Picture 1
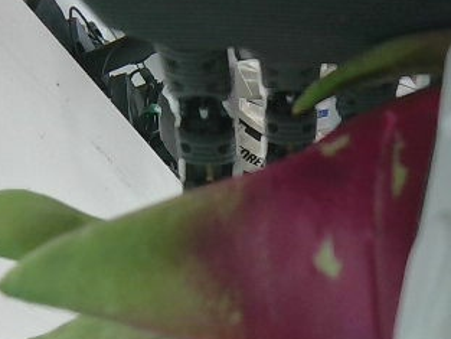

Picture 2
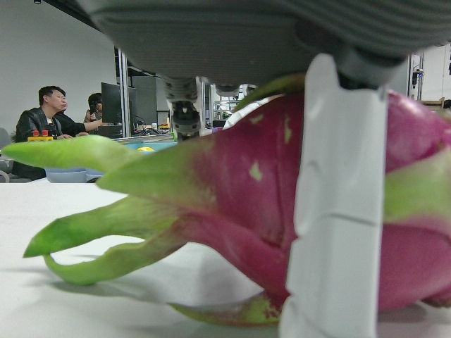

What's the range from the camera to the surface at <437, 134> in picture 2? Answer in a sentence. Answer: The depth is 9.5 centimetres.
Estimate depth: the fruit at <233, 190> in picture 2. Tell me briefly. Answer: Maybe 10.7 centimetres.
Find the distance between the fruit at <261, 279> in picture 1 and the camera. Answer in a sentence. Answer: It's roughly 10.0 centimetres from the lens.
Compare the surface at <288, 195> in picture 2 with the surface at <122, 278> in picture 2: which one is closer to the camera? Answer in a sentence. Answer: It looks like the surface at <288, 195> in picture 2 is nearer.
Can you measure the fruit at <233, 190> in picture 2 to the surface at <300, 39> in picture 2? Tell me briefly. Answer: Around 5.0 centimetres, point to point.
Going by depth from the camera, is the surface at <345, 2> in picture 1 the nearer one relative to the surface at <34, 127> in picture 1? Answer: Yes.
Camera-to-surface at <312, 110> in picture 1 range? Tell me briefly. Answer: Looks like 16.5 centimetres.
